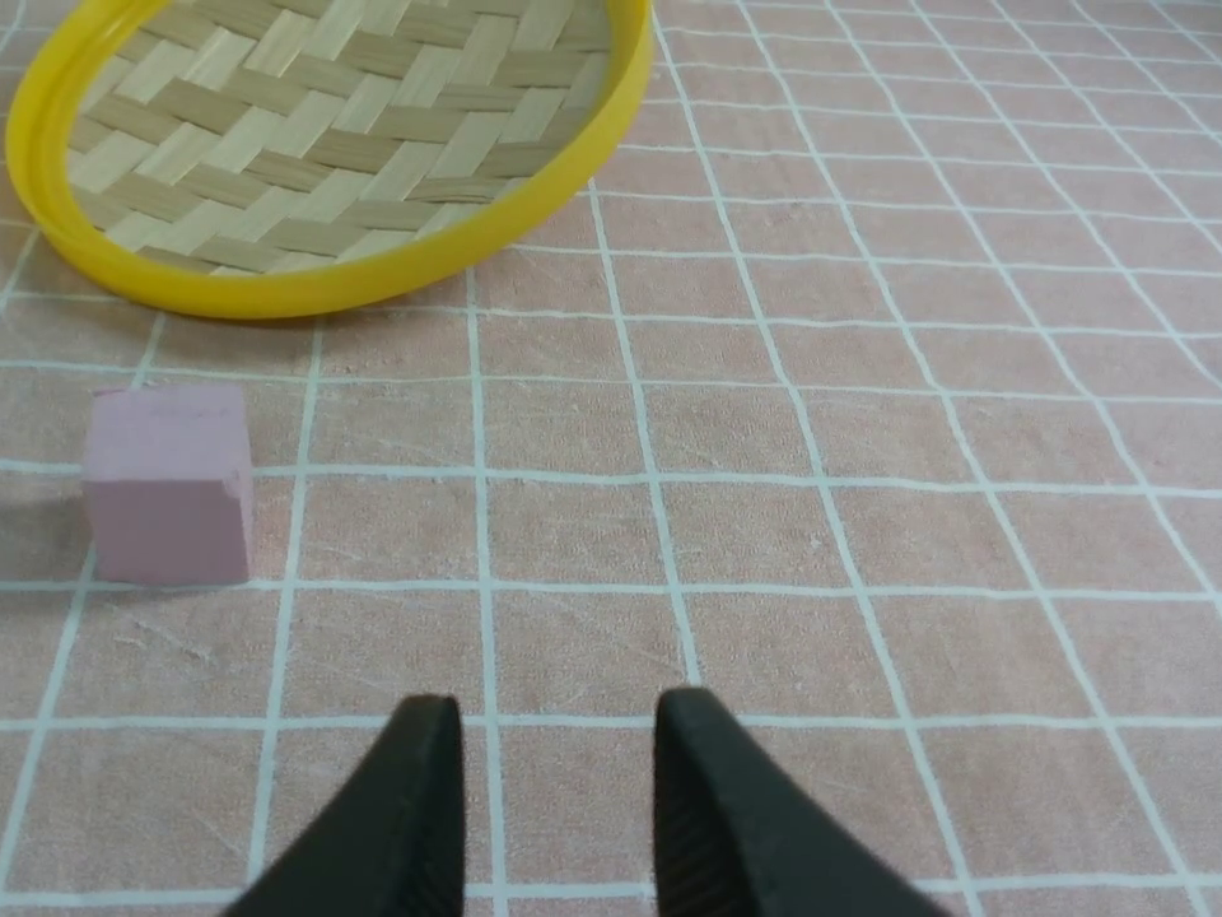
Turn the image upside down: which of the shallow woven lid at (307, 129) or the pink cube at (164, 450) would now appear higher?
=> the pink cube
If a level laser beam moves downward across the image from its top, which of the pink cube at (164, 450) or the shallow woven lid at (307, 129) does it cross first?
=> the shallow woven lid
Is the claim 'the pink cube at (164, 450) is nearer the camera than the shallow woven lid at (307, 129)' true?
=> yes
